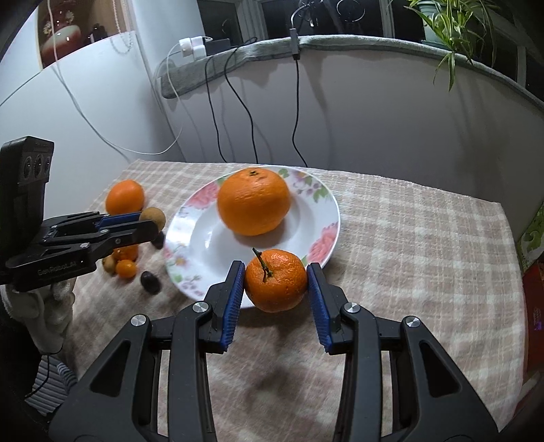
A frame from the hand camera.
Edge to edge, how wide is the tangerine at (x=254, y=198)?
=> 0.072 m.
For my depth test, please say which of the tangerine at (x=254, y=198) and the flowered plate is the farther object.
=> The flowered plate.
